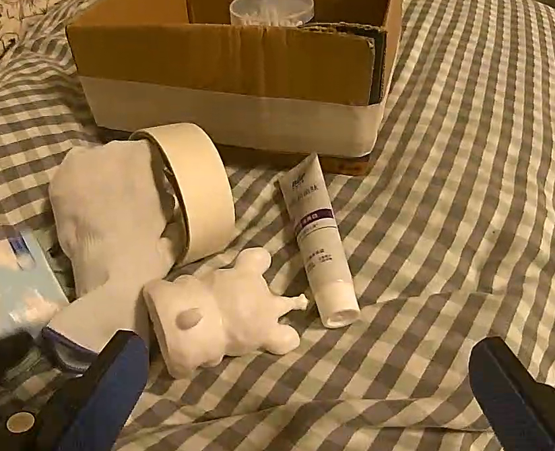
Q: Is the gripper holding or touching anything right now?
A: The gripper's fingers are spread apart and it isn't holding anything.
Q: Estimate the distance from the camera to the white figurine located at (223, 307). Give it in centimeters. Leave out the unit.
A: 18.8
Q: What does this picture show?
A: It shows a gripper's view of a few small, mostly white objects lying on checkered fabric in front of an open cardboard box.
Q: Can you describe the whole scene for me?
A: Several pale items lie on grey and white checkered fabric, including a white sock-like cloth, a cream ring like a roll of tape, a small white animal figurine and a white squeeze tube. Behind them is an open cardboard box with a clear container inside. Dark gripper fingers show at the lower corners, and a light blue item is partly visible at the left edge.
